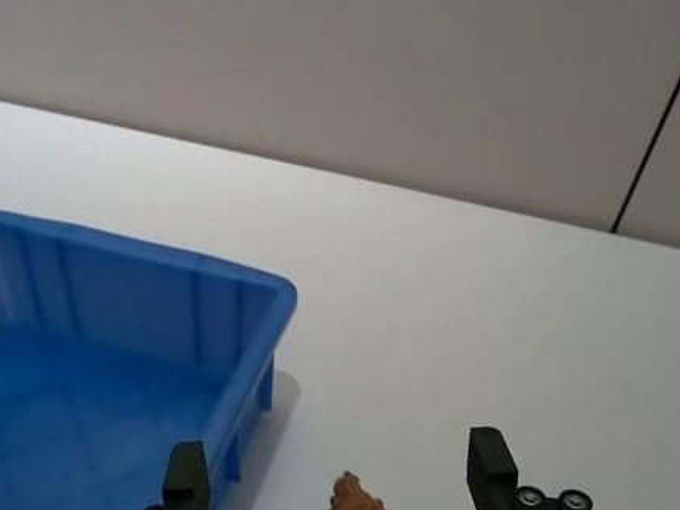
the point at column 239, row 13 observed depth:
498 mm
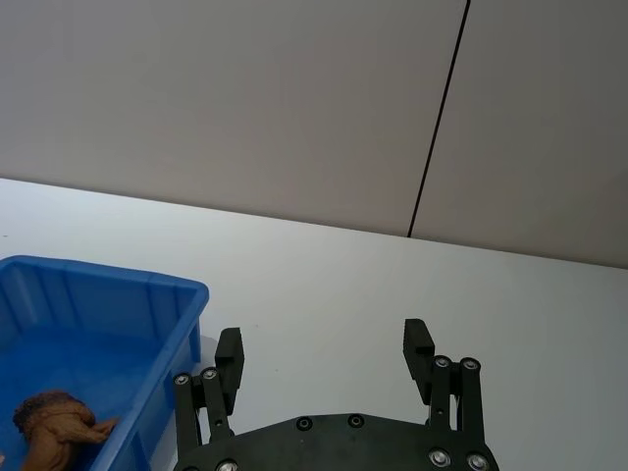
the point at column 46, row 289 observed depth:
332 mm
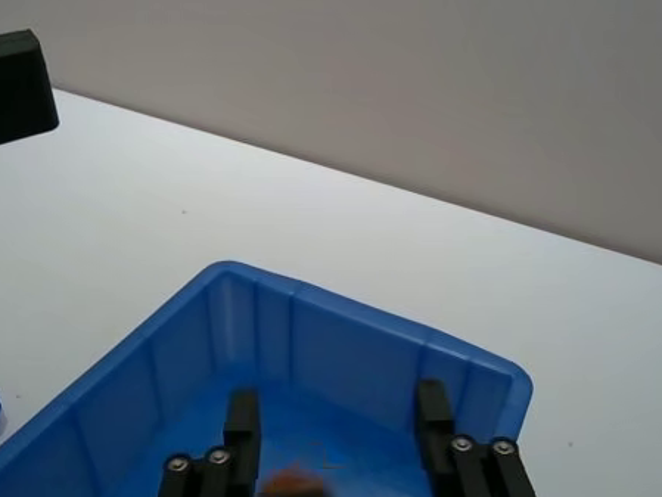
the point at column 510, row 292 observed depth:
429 mm
